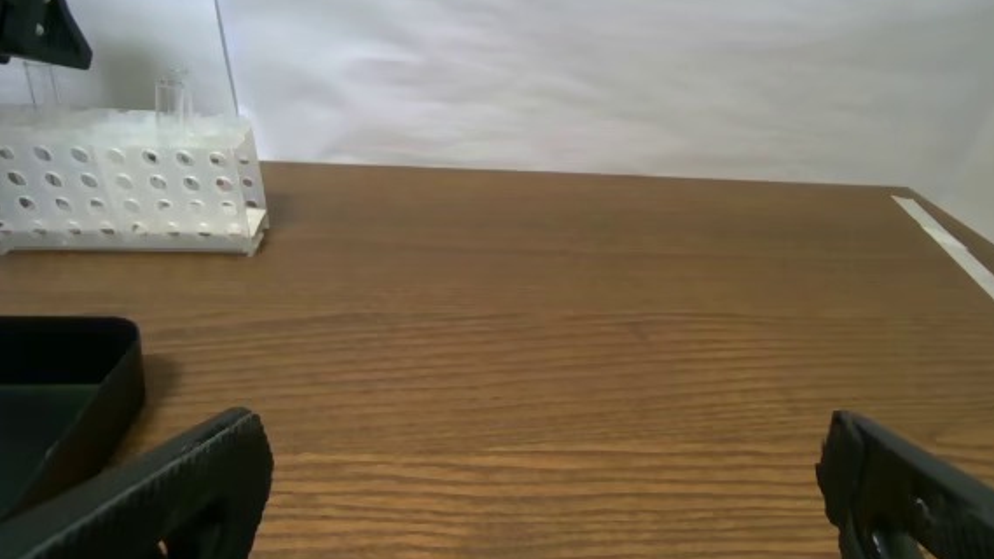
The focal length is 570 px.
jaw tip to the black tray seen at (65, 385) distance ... 34.6 cm.
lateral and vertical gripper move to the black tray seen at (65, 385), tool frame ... 27.0 cm to the left, then 13.4 cm down.
